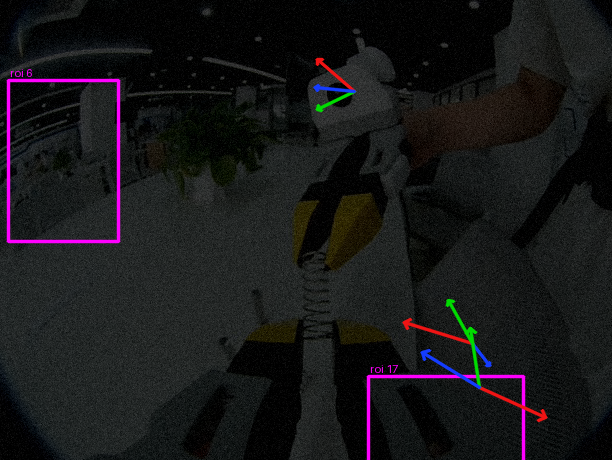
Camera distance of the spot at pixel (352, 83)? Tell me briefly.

Roughly 14.9 cm.

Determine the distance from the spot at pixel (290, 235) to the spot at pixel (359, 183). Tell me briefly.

Approximately 34.6 cm.

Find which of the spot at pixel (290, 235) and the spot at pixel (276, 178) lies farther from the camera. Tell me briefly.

The spot at pixel (276, 178).

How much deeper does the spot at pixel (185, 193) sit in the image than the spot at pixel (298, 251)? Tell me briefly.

50.9 cm farther.

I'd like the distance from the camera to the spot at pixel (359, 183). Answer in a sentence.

It's roughly 14.5 cm from the lens.

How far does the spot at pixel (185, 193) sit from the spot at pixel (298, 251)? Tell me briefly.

~65.2 cm

